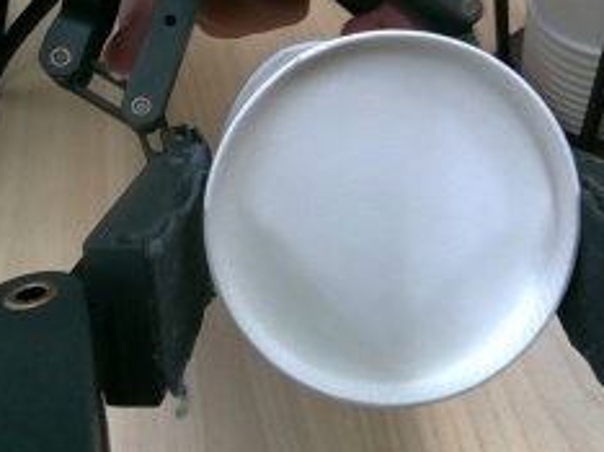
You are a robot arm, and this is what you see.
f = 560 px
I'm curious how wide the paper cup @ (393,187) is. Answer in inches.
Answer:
2.2 inches
